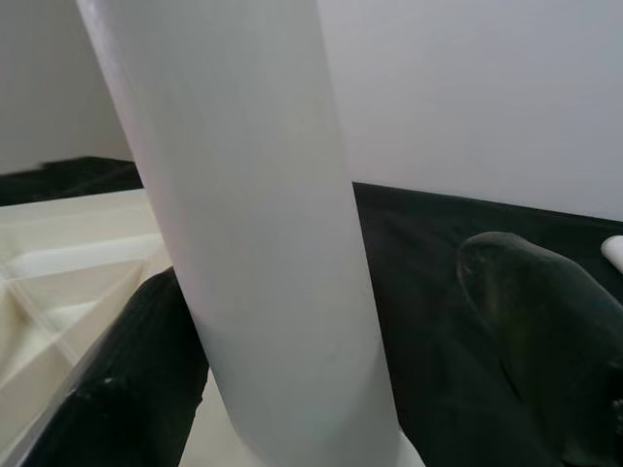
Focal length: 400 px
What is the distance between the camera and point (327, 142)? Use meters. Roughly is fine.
0.07

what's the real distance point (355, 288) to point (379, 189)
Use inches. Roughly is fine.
15

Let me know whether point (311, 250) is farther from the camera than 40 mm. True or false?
true

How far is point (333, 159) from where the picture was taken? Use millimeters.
69

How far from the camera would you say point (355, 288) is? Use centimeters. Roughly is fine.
7

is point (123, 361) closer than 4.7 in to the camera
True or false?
true

